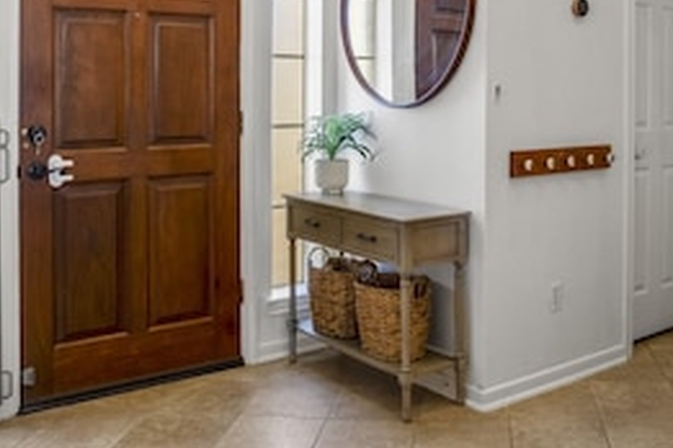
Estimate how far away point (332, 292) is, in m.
3.49
